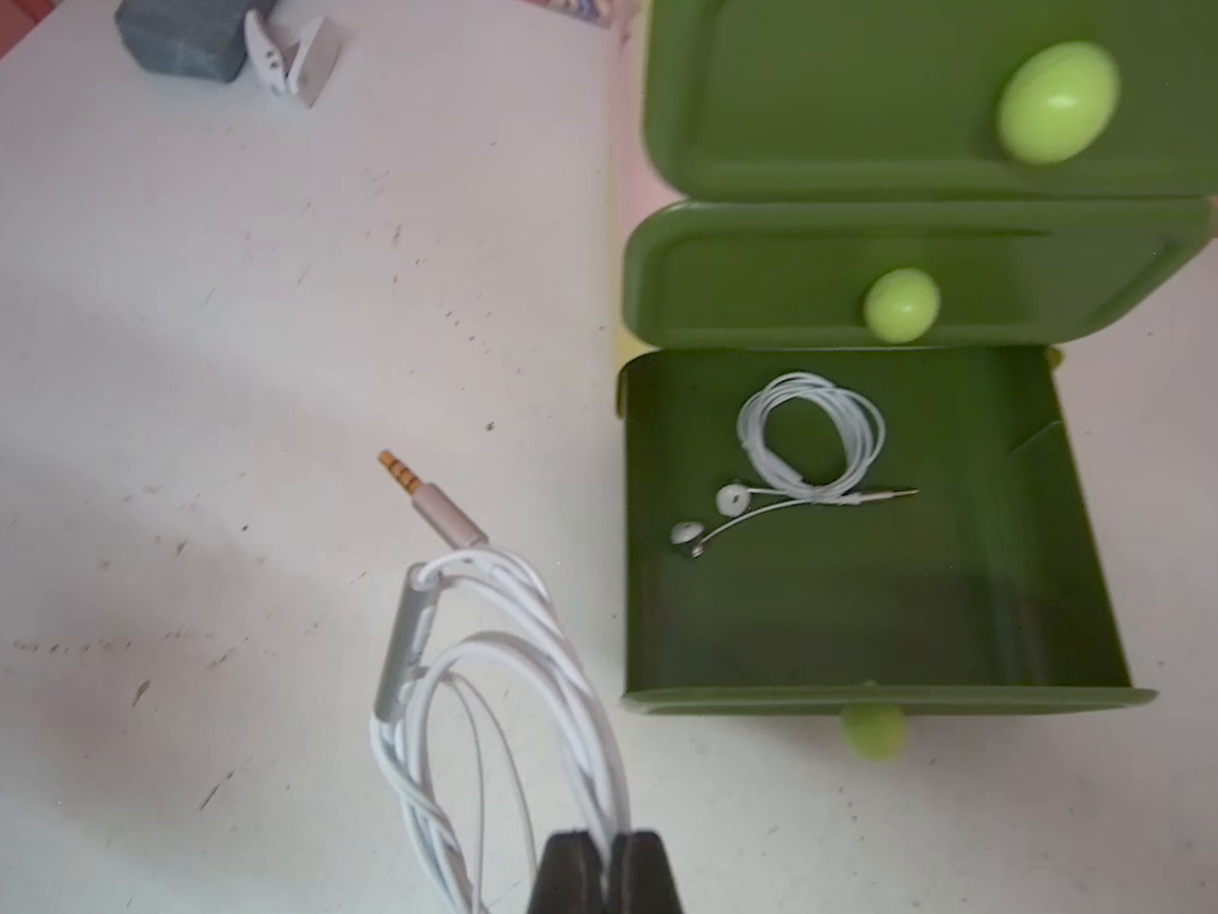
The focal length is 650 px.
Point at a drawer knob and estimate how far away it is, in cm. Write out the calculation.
Position in the image: (1061, 95)
Endpoints: (1021, 65), (1095, 139)
Apparent size = √((1095 - 1021)² + (139 - 65)²) = 105 px
Physical size ≈ 2.5 cm
Distance from the camera = focal length · physical size / apparent size = 650 · 2.5 / 105 = 15.5 cm
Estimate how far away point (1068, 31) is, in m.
0.15
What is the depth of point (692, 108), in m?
0.17
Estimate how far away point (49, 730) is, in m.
0.28
